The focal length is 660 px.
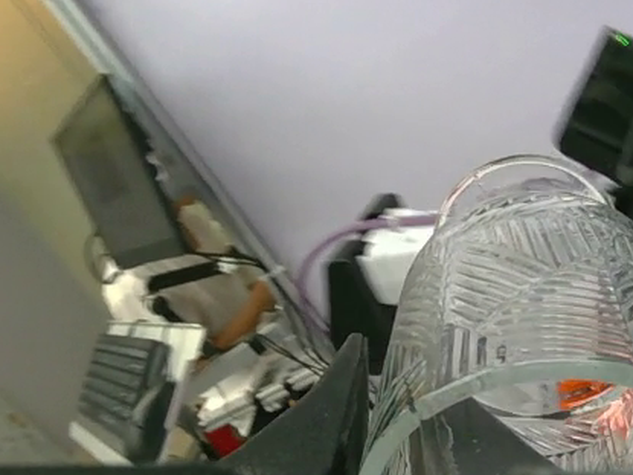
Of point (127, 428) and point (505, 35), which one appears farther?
point (127, 428)

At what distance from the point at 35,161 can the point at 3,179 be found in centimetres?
18.3

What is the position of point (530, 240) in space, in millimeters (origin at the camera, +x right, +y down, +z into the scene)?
(43, 1, 130)

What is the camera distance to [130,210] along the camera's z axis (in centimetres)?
80.5

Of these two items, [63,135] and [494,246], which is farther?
[63,135]

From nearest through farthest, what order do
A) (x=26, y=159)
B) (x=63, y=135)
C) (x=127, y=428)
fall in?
(x=127, y=428) < (x=63, y=135) < (x=26, y=159)

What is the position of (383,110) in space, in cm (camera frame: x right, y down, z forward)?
(8.4, -15.3, 80.5)

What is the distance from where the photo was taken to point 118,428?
0.802 meters

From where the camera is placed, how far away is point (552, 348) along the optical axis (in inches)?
3.93

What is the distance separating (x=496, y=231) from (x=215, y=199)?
2.491 feet

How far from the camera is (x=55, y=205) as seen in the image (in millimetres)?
2953

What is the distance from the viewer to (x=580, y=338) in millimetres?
102

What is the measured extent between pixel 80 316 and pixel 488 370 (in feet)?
8.912

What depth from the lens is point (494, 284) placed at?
0.393 ft

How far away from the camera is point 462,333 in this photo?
0.356 ft

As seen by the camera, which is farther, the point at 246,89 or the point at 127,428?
the point at 246,89

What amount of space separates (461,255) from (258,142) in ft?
2.451

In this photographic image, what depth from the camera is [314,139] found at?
33.16 inches

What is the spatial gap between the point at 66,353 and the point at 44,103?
3.331 feet

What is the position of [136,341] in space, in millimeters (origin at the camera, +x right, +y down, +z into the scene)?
(-234, 138, 900)

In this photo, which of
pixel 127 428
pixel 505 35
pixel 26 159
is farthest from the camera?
pixel 26 159

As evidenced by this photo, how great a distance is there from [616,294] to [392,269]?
370mm

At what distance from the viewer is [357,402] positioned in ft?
0.326
